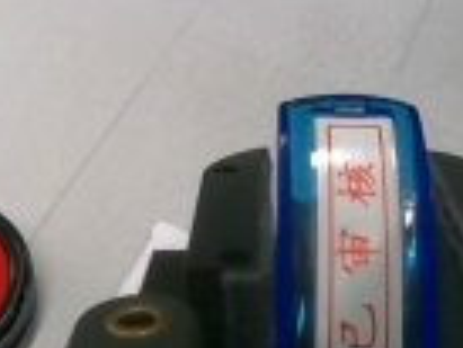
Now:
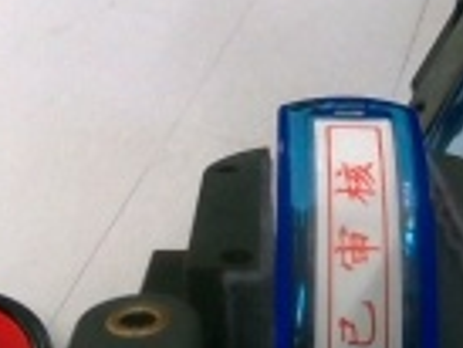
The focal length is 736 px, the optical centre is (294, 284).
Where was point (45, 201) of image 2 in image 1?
[34, 102]
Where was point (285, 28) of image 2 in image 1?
out of view
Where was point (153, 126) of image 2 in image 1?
[157, 31]
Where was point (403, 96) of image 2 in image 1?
[430, 23]
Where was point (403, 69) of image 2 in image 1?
out of view
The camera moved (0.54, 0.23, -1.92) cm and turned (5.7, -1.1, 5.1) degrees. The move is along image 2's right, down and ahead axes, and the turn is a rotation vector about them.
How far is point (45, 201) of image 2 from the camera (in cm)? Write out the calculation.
Match in image 1: (34, 102)
Lens distortion: small
With the camera's turn undone = (34, 102) rotated by (-5.7, 1.1, -5.1) degrees = (43, 201)
Parallax in x = 43 − 45 = -2 px, too small to triangulate
Estimated depth ≈ 30.7 cm
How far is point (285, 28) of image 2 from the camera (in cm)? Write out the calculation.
Match in image 1: out of view, so can't triangulate
Estimated depth ≈ 39.7 cm
